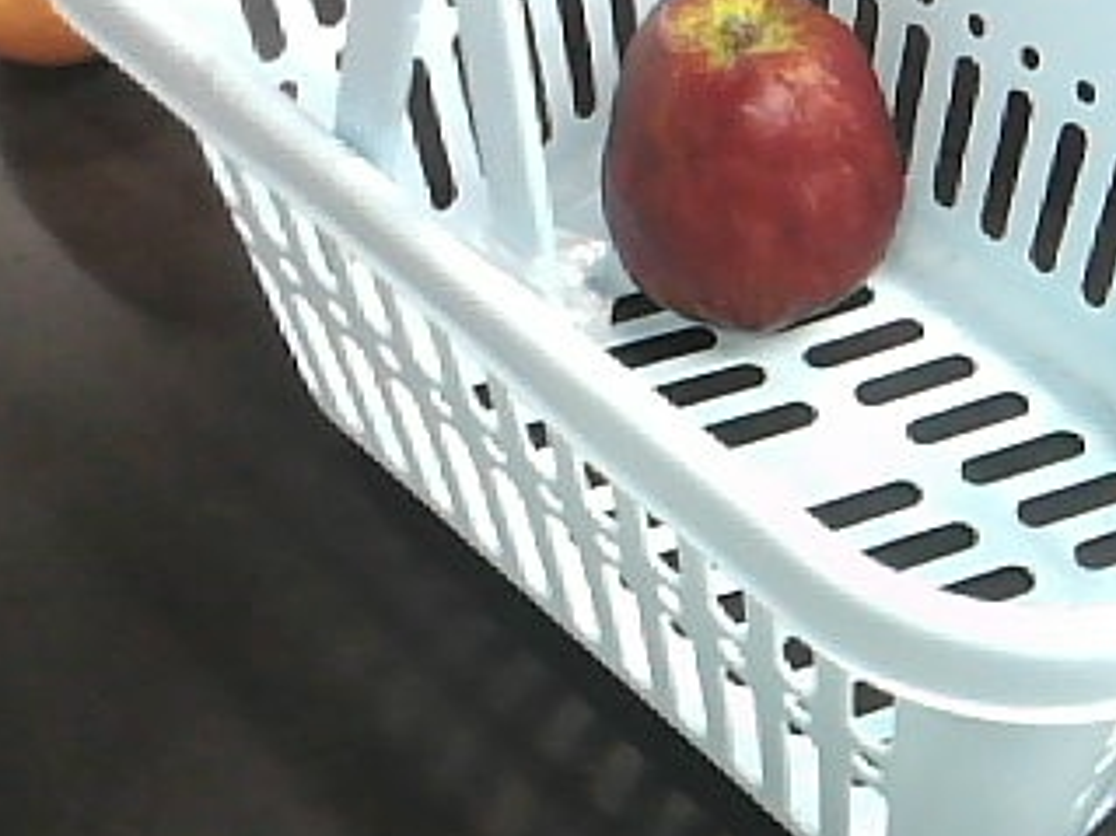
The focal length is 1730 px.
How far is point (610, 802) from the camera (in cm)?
37.6
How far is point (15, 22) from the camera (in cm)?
47.4
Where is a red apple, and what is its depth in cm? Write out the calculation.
Location: (753, 176)
Endpoints: (606, 150), (897, 150)
Apparent size = 897 - 606 = 291 px
Real size ≈ 6.9 cm
Distance = focal length * real size / apparent size = 1730 * 6.9 / 291 = 41.0 cm
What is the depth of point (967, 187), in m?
0.436
